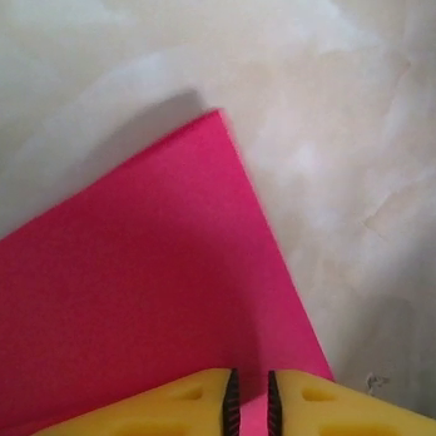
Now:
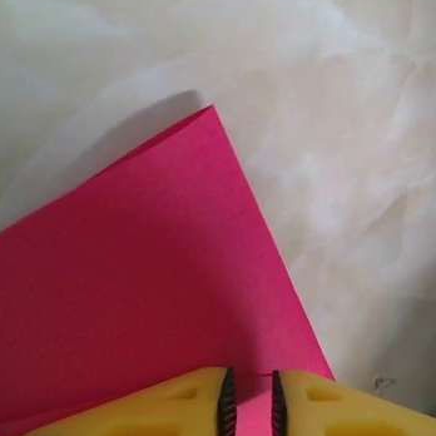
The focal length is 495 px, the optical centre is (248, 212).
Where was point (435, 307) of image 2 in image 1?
[426, 307]
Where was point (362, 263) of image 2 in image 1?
[356, 261]
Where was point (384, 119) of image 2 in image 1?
[378, 117]
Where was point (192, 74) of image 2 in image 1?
[190, 64]
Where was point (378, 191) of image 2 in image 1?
[373, 188]
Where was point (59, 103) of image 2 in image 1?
[56, 88]
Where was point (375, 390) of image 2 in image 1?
[368, 389]
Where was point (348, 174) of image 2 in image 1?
[344, 171]
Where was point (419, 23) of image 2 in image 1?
[413, 22]
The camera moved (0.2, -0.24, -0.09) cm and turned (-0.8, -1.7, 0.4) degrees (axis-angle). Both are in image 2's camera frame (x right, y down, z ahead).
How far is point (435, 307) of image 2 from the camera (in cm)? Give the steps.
Same point in image 1: (426, 307)
Lens distortion: small
With the camera's turn undone = (426, 307) rotated by (0.8, 1.7, -0.4) degrees = (443, 300)
Disparity in x = 443 - 435 = 8 px, too small to triangulate
Estimated depth ≈ 13.9 cm
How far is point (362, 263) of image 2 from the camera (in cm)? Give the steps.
Same point in image 1: (356, 261)
Lens distortion: small
With the camera's turn undone = (356, 261) rotated by (0.8, 1.7, -0.4) degrees = (372, 254)
Disparity in x = 372 - 362 = 10 px
Pixels from centre = 372 - 248 = 124 px
Depth = (focal length × move right - pixels from centre × move ahead) / disparity = (495 × 0.2 - 124 × (-0.09)) / 10 = (99 - (-11.16)) / 10 = 110.16 / 10 = 11.0 cm
